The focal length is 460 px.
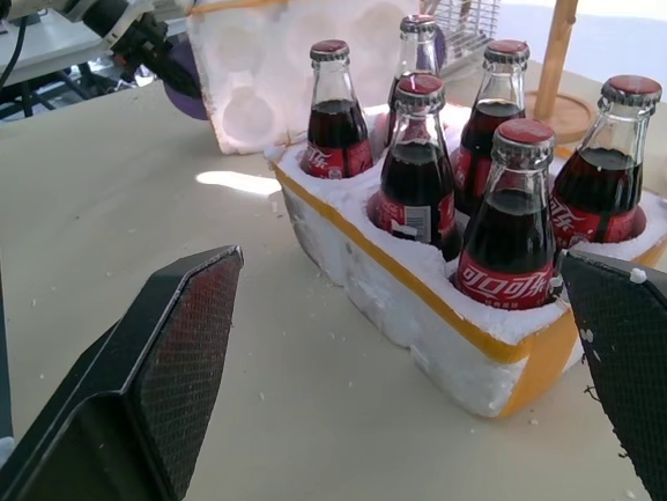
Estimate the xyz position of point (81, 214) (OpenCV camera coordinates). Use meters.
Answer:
(-0.294, -0.042, 0.528)

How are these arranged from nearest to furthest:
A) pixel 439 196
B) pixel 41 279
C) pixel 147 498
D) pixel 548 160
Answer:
pixel 147 498, pixel 548 160, pixel 439 196, pixel 41 279

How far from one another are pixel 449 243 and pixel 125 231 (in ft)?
1.177

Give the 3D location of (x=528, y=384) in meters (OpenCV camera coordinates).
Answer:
(0.115, 0.079, 0.268)

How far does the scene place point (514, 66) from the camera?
0.956 ft

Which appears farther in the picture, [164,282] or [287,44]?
[287,44]

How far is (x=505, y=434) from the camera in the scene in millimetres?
296

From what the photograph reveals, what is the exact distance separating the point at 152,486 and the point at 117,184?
1.879 feet

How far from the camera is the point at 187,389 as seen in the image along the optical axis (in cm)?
7.2

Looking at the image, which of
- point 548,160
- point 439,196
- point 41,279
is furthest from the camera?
point 41,279

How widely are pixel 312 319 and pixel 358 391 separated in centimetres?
7.6

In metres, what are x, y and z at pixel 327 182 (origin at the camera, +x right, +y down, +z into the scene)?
(-0.004, -0.051, 0.338)

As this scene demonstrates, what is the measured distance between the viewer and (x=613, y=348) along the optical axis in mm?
80

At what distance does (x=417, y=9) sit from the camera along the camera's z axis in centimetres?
49.4

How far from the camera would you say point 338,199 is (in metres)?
0.317

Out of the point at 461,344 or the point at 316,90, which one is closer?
the point at 461,344

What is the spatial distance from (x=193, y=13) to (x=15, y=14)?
0.525ft

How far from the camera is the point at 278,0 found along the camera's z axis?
17.58 inches

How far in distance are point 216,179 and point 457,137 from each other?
0.305m

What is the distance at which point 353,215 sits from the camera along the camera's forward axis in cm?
30.5

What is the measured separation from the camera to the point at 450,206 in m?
0.295

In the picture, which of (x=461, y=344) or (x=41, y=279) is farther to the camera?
(x=41, y=279)

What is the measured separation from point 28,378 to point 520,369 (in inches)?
14.67
